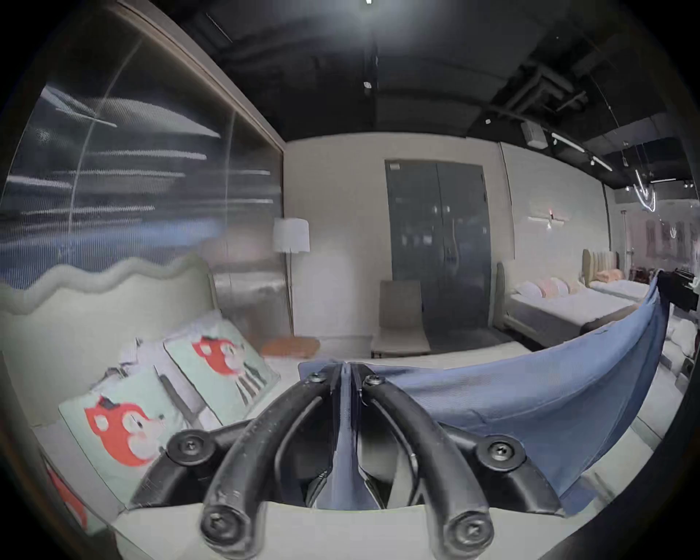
Q: Depth estimate for the spot at pixel (x=384, y=230), please. Report lengths in feet. Tell me briefly.
A: 8.3 feet.
Q: Depth estimate for the spot at pixel (x=175, y=329), please. Report lengths in feet. Tell me briefly.
A: 2.5 feet.
Q: Depth estimate for the spot at pixel (x=480, y=229), please. Report lengths in feet. Tell me briefly.
A: 8.0 feet.
Q: Depth estimate for the spot at pixel (x=450, y=129), please. Report lengths in feet. Tell me briefly.
A: 7.1 feet.
Q: Depth estimate for the spot at pixel (x=259, y=214), please. Report lengths in feet. Tell me briefly.
A: 6.5 feet.
